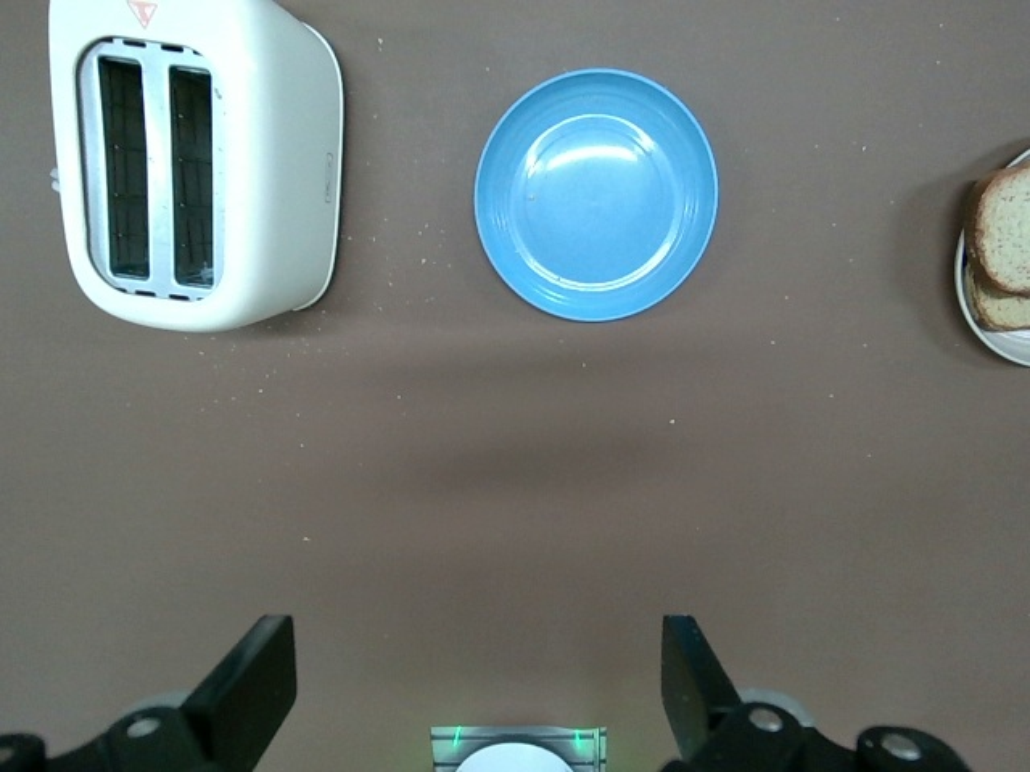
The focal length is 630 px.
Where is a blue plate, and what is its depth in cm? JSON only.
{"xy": [597, 192], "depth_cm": 52.3}
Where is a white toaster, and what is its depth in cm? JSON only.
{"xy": [192, 151], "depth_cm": 40.2}
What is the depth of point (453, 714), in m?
0.683
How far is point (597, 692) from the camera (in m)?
0.669
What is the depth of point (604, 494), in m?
0.606
